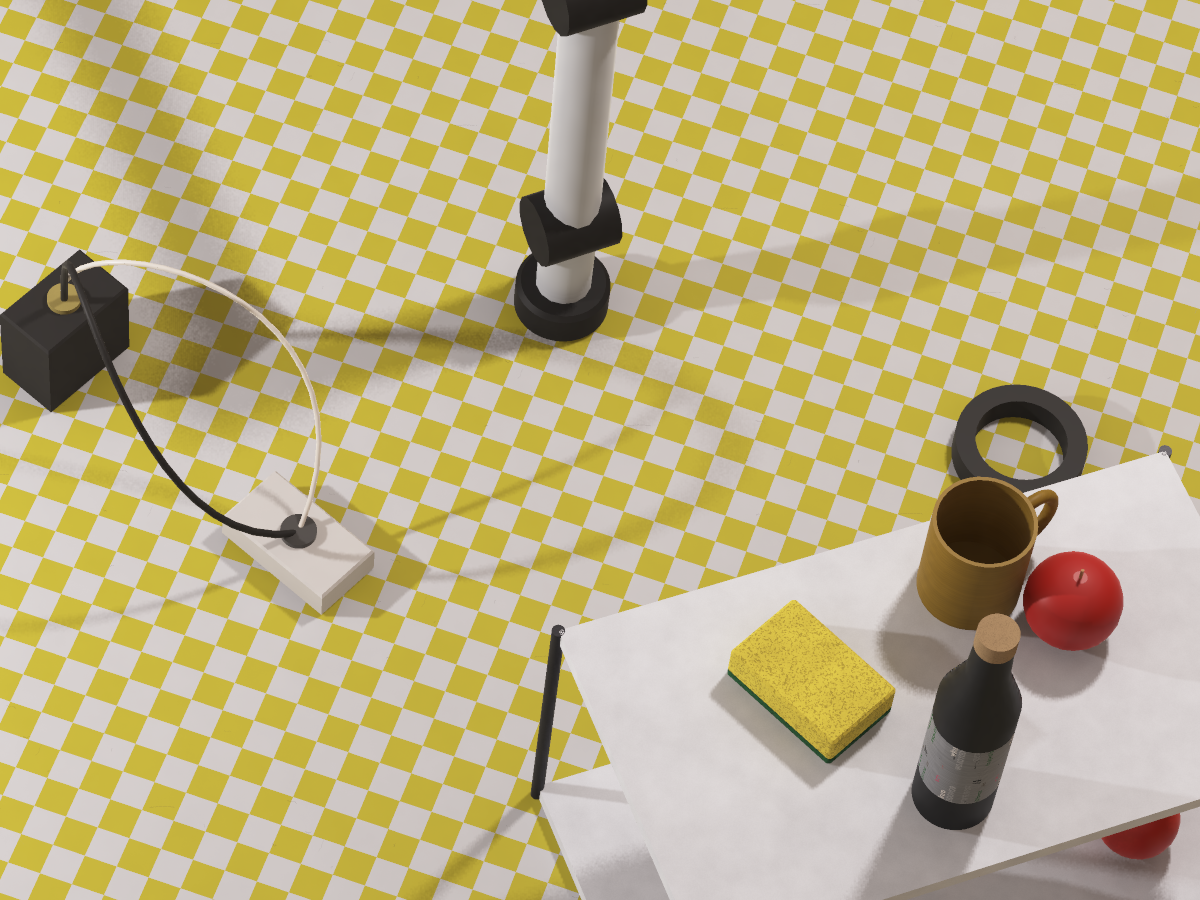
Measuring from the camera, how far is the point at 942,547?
11.319 feet

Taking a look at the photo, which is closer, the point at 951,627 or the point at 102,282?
the point at 951,627

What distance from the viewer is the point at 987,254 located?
13.158ft

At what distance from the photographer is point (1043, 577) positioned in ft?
11.407

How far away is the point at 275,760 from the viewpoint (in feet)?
12.145

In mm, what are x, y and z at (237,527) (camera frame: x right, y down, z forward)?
(-284, 61, 3727)

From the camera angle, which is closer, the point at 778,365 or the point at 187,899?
the point at 187,899

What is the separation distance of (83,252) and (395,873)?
579 millimetres

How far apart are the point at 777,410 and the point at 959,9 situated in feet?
1.496

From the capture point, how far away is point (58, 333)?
379.4 cm

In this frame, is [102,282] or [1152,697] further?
[102,282]

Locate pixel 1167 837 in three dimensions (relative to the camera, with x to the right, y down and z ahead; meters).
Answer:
(0.436, 0.298, 3.660)

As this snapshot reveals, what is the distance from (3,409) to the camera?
3856mm

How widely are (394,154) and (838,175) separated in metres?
0.377

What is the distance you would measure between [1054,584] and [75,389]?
34.11 inches

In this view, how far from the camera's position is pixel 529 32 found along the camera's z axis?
161.44 inches

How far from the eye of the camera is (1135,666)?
11.518 ft
